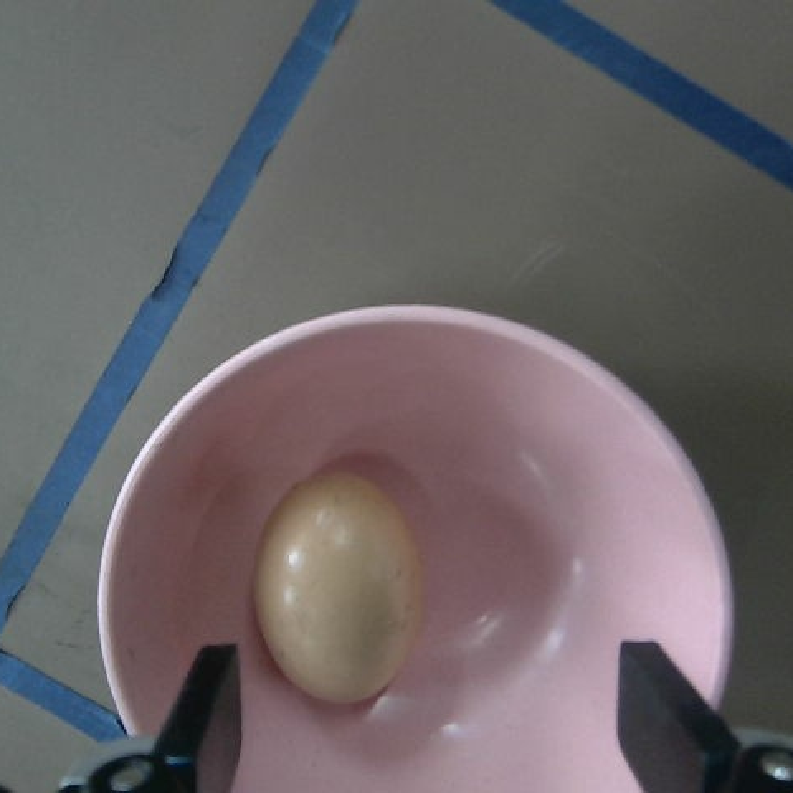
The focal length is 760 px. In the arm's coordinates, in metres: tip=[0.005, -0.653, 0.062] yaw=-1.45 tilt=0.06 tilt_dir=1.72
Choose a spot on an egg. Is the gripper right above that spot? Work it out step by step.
Egg: at (337, 562)
Going straight down, the gripper lands at: (423, 615)
Offset right in the picture ~ -0.021 m
Offset up in the picture ~ 0.016 m
Picture right, in the arm's axes = (cos(yaw), sin(yaw)) = (cos(-1.45), sin(-1.45)) = (0.121, -0.993)
Picture up, in the arm's axes = (-sin(yaw), cos(yaw)) = (0.993, 0.121)
Move = offset right * picture right + offset up * picture up = -0.021 * (0.121, -0.993) + 0.016 * (0.993, 0.121) = (0.013, 0.023) m
Goal = tip + move = (0.005, -0.653) + (0.013, 0.023) = (0.018, -0.630) m
Distance to move = sqrt(0.013**2 + 0.023**2) = 0.026 m
Lined up (within 0.02 m)? 0.026 >= 0.02, so no
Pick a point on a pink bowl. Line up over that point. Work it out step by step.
Pink bowl: at (569, 537)
Going straight down, the gripper lands at: (423, 615)
Offset right in the picture ~ 0.037 m
Offset up in the picture ~ 0.017 m
Picture right, in the arm's axes = (cos(yaw), sin(yaw)) = (cos(-1.45), sin(-1.45)) = (0.121, -0.993)
Picture up, in the arm's axes = (-sin(yaw), cos(yaw)) = (0.993, 0.121)
Move = offset right * picture right + offset up * picture up = 0.037 * (0.121, -0.993) + 0.017 * (0.993, 0.121) = (0.021, -0.035) m
Goal = tip + move = (0.005, -0.653) + (0.021, -0.035) = (0.026, -0.688) m
Distance to move = sqrt(0.021**2 + (-0.035)**2) = 0.041 m
Already lined up (within 0.02 m)? 0.041 >= 0.02, so no
